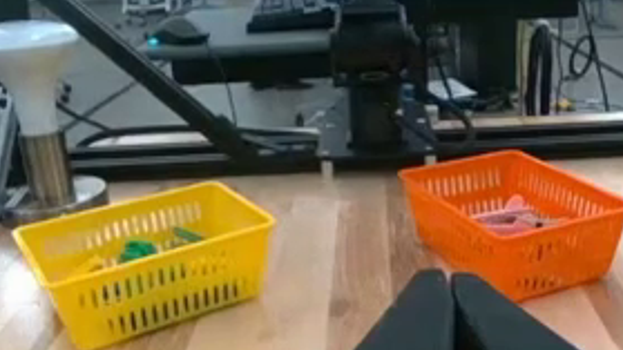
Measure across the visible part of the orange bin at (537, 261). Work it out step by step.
True size ≈ 17.4 cm
Edge pixels: (400, 174), (608, 266)
Size in pixels = sqrt((608 - 400)^2 + (266 - 174)^2) = 227 px
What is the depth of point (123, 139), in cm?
89.8
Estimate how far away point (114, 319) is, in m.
0.451
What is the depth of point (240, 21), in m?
1.423
